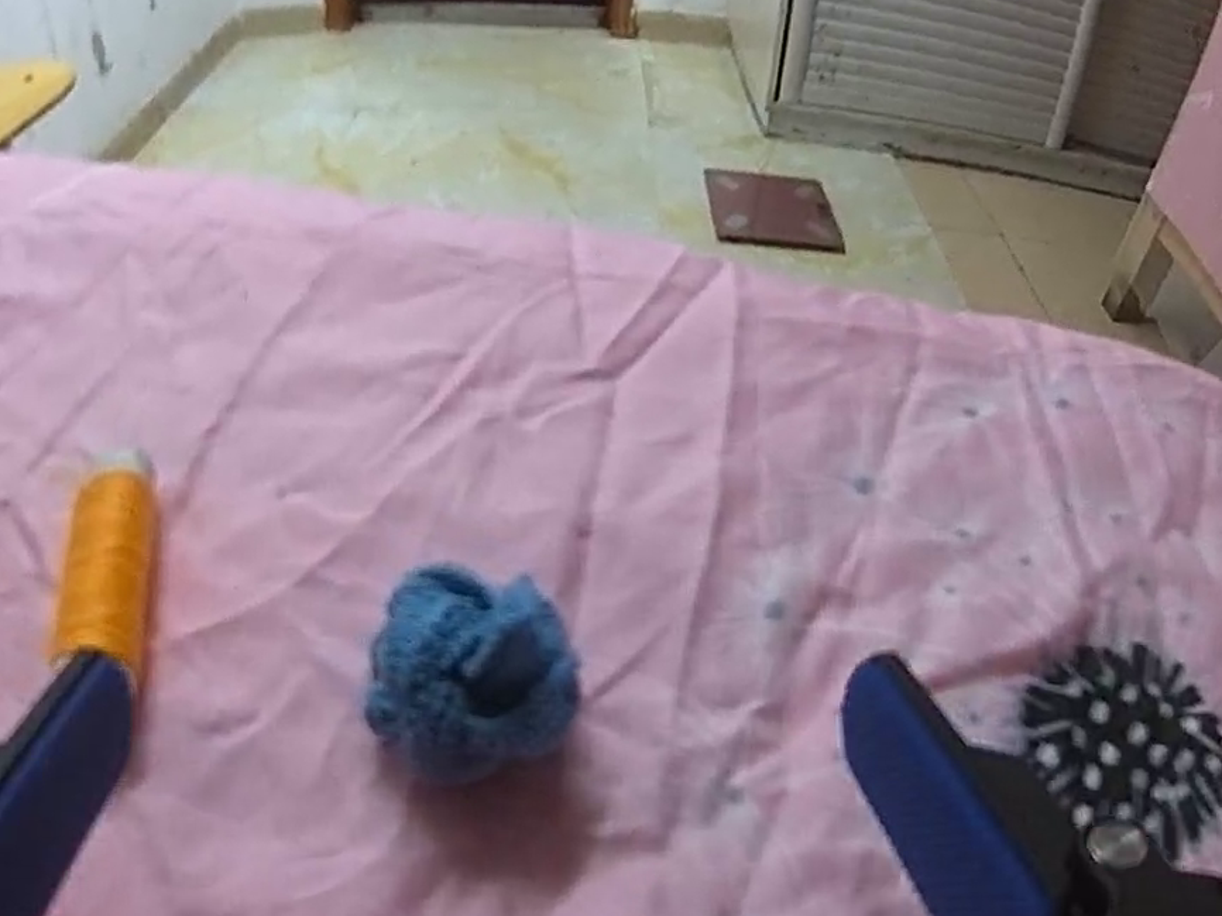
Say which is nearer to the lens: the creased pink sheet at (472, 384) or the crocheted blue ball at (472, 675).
The crocheted blue ball.
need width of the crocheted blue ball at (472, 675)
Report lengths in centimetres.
3 centimetres.
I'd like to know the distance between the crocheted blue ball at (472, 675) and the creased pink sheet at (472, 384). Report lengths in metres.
0.09 metres.
